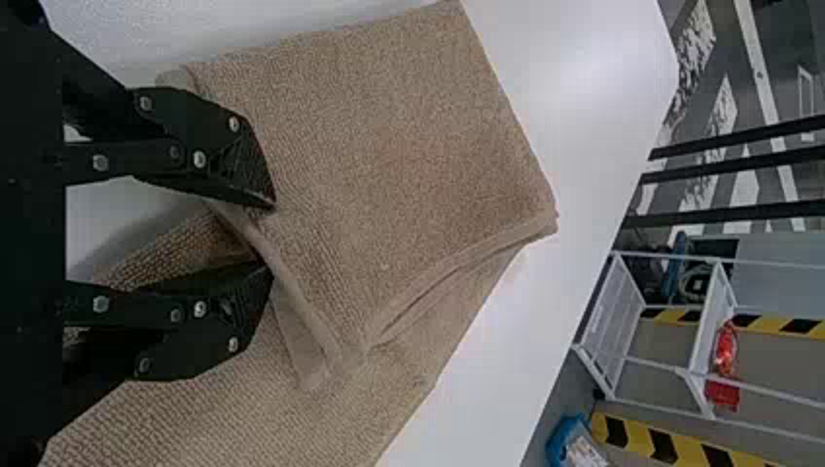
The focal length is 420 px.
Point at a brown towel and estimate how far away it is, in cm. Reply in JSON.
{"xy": [413, 189], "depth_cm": 24.8}
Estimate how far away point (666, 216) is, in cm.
188.0
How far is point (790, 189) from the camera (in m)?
4.77
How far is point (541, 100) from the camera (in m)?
0.38
